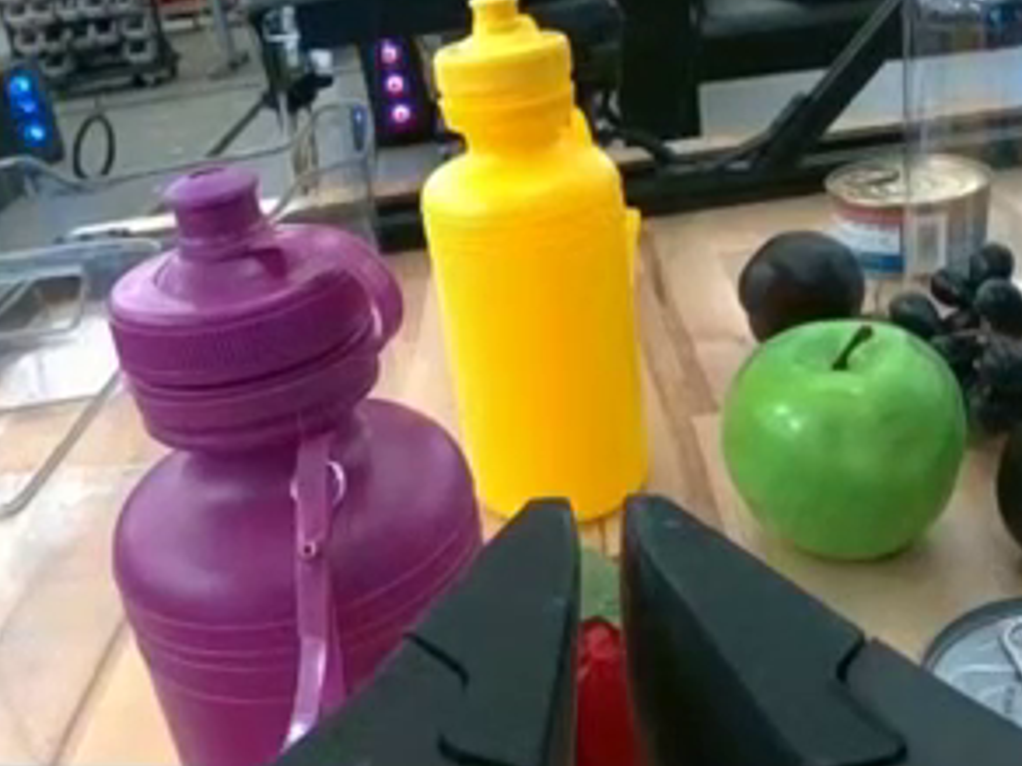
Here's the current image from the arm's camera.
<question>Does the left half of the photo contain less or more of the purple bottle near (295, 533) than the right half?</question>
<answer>more</answer>
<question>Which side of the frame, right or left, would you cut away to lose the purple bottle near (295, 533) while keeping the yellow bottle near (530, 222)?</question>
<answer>left</answer>
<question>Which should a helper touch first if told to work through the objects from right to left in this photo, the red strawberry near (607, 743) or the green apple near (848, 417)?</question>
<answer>the green apple</answer>
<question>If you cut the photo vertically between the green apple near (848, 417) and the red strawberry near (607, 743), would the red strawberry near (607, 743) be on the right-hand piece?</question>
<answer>no</answer>
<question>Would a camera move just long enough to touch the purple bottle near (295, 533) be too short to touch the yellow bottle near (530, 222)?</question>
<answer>yes</answer>
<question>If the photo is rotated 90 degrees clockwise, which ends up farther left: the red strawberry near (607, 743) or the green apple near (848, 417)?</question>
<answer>the red strawberry</answer>
